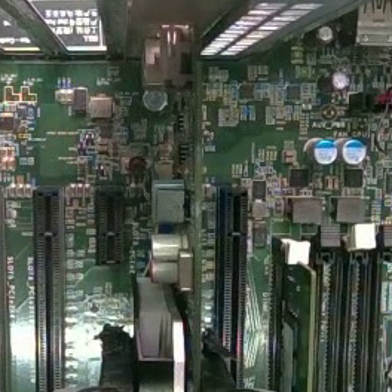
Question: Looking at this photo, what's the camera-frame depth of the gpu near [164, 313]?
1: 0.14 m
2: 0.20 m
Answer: 1

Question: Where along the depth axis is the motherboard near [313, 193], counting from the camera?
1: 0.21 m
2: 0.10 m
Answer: 1

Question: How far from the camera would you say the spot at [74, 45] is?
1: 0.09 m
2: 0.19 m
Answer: 2

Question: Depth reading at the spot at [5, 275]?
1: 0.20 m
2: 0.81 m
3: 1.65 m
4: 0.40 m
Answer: 1

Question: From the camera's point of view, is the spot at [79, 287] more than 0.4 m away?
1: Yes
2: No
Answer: 2

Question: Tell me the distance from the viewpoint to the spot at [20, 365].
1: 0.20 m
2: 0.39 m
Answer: 1

